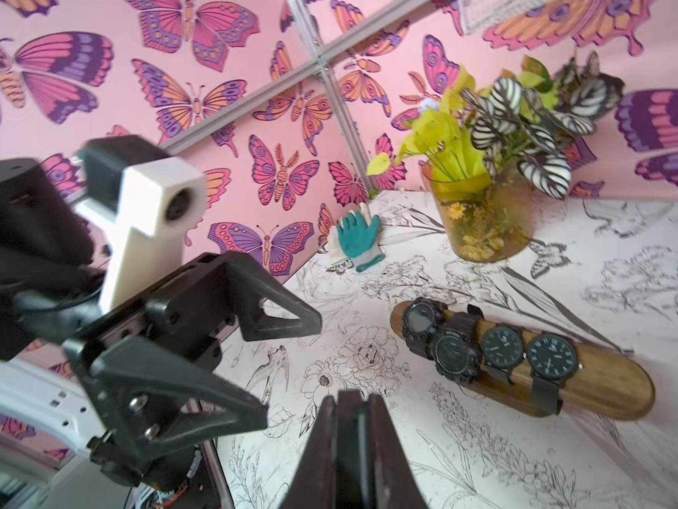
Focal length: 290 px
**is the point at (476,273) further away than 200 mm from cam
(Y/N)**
Y

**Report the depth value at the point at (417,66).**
The camera is 61.8 cm from the point at (417,66).

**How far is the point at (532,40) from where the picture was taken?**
About 45.0 cm from the camera.

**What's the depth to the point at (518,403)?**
31.2 cm or so.

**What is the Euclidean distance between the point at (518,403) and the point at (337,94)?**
My estimate is 80.9 cm.

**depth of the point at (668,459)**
Depth: 24.2 cm.

